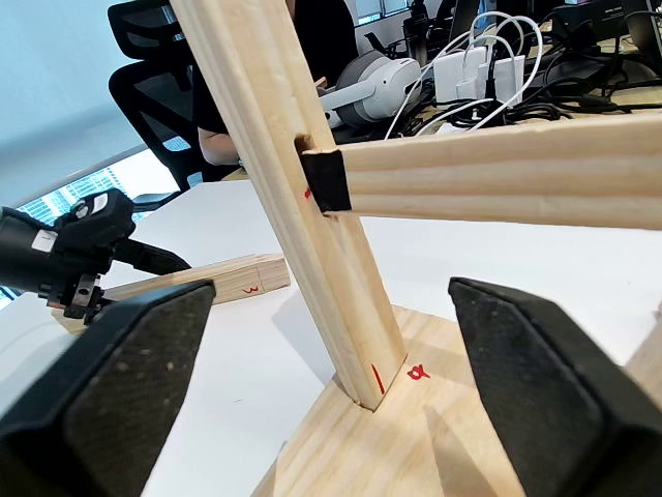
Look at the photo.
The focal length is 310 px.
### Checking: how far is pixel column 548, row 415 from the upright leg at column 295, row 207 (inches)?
3.6in

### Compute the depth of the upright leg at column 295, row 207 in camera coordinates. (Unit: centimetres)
11.5cm

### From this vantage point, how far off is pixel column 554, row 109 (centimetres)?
40.2cm

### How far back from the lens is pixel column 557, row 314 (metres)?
0.064m

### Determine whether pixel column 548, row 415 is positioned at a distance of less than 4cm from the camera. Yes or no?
no

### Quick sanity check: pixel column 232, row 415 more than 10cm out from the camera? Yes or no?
yes

